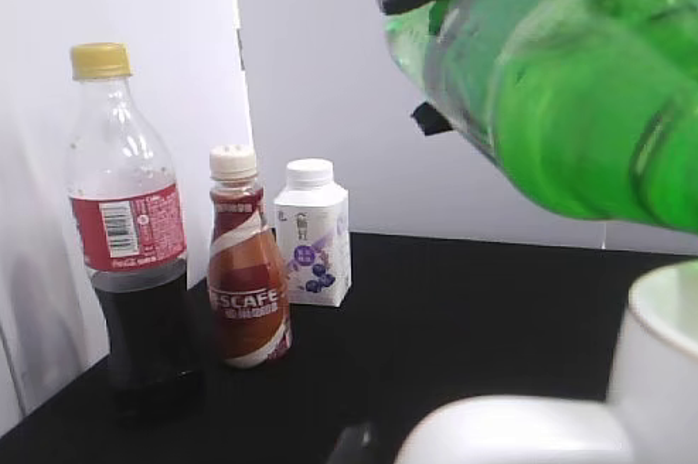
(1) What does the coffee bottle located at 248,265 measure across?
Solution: about 52 millimeters
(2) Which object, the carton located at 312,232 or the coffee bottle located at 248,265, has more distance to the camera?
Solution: the carton
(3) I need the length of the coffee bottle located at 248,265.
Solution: about 166 millimeters
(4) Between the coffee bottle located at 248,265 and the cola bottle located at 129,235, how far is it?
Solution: about 108 millimeters
